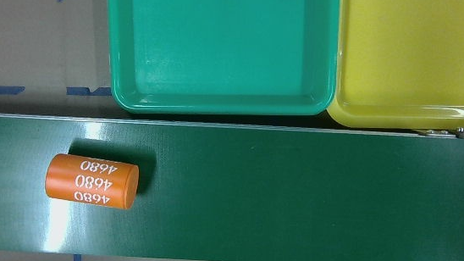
**How wide must the gripper open to fit around the orange cylinder @ (77, 178), in centimeters? Roughly is fine. Reply in plain English.**
The real width of the orange cylinder @ (77, 178) is roughly 4 cm.

**What is the length of the orange cylinder @ (77, 178) at its widest or tallest, whichever is longer, in centimeters? Roughly is fine. Reply in plain English.**
Measured end to end, the orange cylinder @ (77, 178) is approximately 9 cm.

**What's the range from the camera to the orange cylinder @ (77, 178), in centimeters? Roughly is fine. Reply in plain English.**
Measured from the camera, the orange cylinder @ (77, 178) is 39 cm away.

